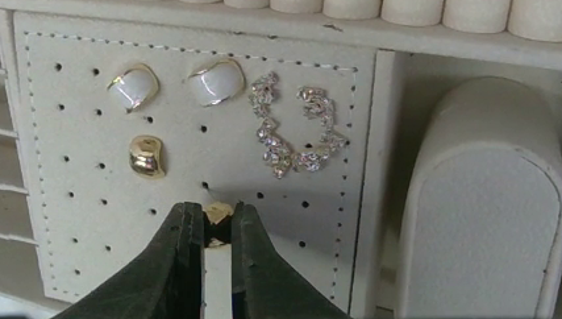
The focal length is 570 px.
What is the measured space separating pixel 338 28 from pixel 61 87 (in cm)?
8.2

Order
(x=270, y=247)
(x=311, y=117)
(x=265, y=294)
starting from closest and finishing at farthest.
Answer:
(x=265, y=294) < (x=270, y=247) < (x=311, y=117)

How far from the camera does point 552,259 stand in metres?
0.124

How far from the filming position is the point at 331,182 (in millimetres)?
143

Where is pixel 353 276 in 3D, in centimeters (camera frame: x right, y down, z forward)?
(1.9, 3.0, 15.3)

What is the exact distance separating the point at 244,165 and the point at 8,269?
0.356 feet

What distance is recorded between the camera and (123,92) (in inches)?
5.75

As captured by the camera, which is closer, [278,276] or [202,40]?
[278,276]

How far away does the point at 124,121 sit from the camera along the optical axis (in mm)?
156

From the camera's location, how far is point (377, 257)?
15.2 centimetres

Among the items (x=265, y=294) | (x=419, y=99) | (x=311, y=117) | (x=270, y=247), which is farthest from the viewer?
(x=419, y=99)

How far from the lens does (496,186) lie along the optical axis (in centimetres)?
12.1

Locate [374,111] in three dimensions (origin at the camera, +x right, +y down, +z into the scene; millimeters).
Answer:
(21, -11, 130)

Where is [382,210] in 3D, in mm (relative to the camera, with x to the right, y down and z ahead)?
(25, 13, 146)

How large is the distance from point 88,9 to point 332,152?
0.072 m

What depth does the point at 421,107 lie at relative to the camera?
6.27 inches

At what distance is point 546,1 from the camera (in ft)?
0.386

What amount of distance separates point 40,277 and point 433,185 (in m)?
0.143

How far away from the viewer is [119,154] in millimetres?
161

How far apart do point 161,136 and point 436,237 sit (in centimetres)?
7.5

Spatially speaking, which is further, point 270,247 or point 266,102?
point 266,102
